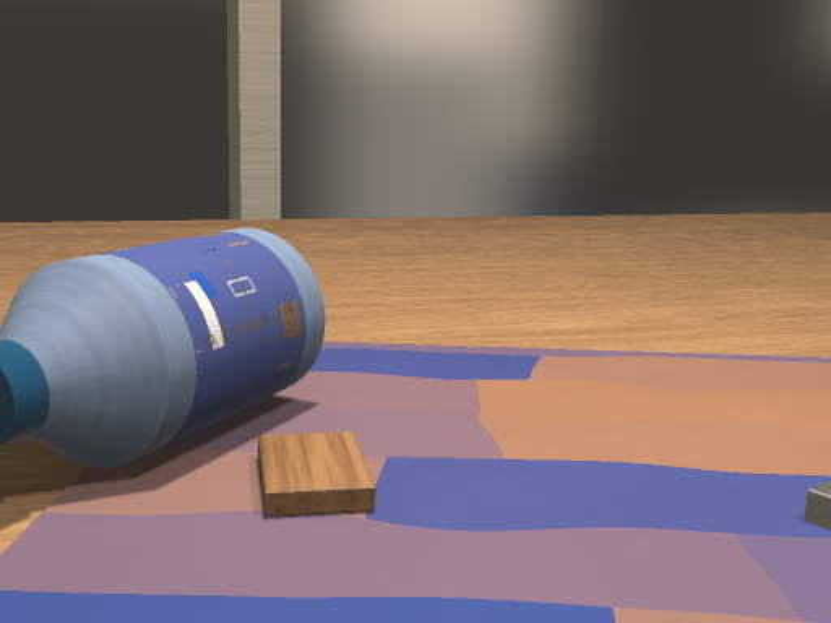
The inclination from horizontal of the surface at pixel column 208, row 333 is 73°.
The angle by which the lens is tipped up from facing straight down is 78°.
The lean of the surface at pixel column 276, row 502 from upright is 0°.
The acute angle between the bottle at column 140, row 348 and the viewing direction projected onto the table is 24°.
